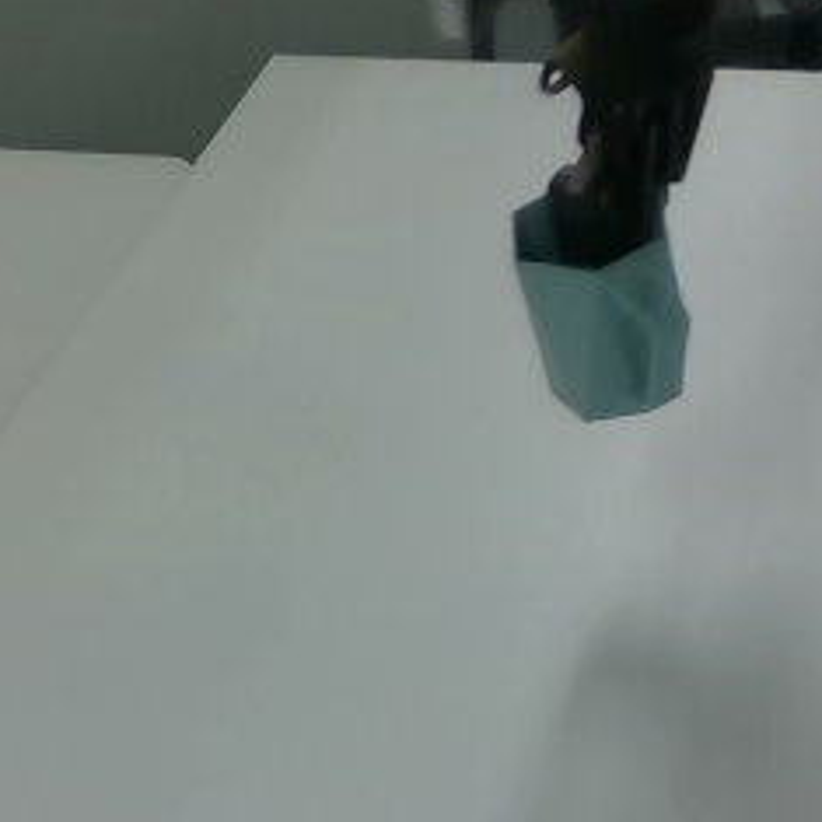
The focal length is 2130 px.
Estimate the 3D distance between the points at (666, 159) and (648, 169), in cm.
2.3
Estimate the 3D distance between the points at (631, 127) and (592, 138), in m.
0.022
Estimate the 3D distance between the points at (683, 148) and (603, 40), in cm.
12.0
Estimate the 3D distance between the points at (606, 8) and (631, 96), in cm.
4.5
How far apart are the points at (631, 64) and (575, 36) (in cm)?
3.0
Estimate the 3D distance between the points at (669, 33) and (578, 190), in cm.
8.4
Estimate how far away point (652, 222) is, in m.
1.100
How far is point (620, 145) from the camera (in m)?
1.031
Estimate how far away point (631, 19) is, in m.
0.980
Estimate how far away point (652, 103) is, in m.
1.043
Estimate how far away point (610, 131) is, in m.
1.020
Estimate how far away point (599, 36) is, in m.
0.993
